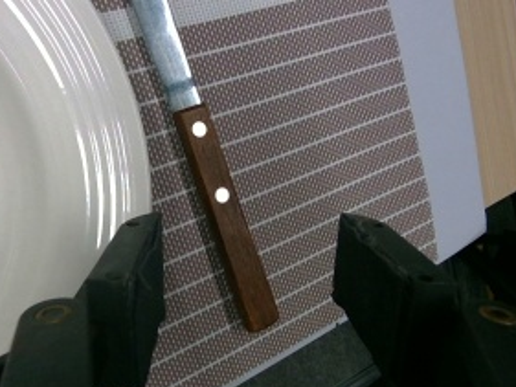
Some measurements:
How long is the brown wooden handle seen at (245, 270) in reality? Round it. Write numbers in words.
four inches
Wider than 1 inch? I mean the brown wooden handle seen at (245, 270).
no
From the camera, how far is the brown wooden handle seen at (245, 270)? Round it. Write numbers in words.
seven inches
